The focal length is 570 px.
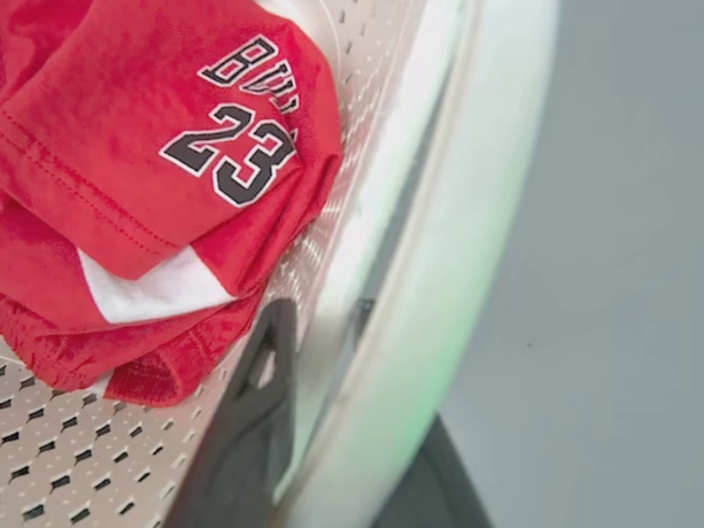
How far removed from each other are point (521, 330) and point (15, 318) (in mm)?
299

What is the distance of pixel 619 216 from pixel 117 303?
0.33 meters

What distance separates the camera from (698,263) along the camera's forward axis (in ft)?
1.27

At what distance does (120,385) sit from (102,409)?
0.01 m

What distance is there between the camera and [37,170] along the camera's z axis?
0.17 meters

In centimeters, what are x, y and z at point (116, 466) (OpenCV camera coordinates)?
(-7.7, 6.6, 17.7)

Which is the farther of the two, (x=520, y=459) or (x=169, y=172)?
(x=520, y=459)

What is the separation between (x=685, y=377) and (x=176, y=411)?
34.6 cm

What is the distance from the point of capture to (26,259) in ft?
0.57

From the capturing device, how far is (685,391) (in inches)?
15.34

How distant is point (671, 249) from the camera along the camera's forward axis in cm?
38.4

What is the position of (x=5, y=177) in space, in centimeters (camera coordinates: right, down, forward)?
(-10.8, -2.7, 16.8)

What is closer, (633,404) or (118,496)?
(118,496)

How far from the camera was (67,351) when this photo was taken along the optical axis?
183 millimetres

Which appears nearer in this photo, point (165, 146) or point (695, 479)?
point (165, 146)

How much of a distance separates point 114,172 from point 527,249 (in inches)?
10.81

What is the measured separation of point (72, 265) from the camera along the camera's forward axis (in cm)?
17.6

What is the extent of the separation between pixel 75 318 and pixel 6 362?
5.0cm

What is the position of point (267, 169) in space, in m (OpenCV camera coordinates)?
(-0.028, -0.031, 0.183)

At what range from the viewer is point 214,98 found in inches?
7.36

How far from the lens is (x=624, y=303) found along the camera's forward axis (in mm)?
382
